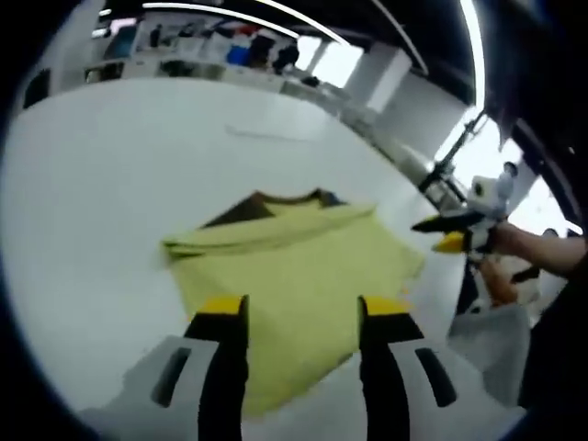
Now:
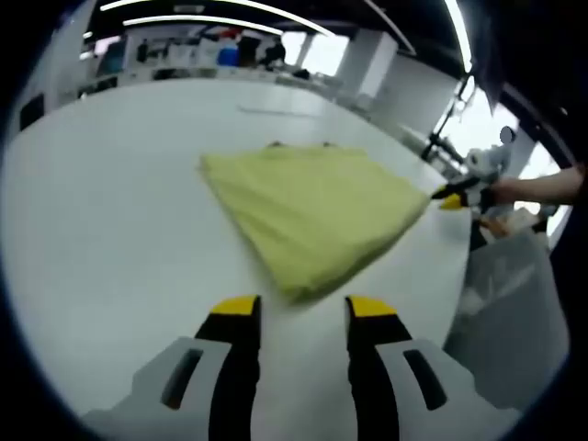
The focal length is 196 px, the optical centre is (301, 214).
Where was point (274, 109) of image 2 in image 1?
[269, 132]
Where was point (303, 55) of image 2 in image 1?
[315, 62]
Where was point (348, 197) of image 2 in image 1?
[331, 279]
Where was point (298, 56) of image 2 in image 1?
[310, 62]
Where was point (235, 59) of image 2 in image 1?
[245, 59]
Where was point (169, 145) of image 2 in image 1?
[137, 189]
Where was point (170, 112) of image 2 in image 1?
[151, 130]
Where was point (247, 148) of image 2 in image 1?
[223, 199]
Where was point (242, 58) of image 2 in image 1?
[253, 58]
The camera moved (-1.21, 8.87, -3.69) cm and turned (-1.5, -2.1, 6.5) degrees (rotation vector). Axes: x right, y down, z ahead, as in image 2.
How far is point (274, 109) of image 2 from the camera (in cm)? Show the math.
Match in image 1: (269, 132)
Lens distortion: too large to triangulate
Depth by eye ≈ 50.5 cm
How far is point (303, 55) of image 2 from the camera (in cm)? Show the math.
Match in image 1: (315, 62)
Lens distortion: too large to triangulate
Depth by eye ≈ 514.6 cm
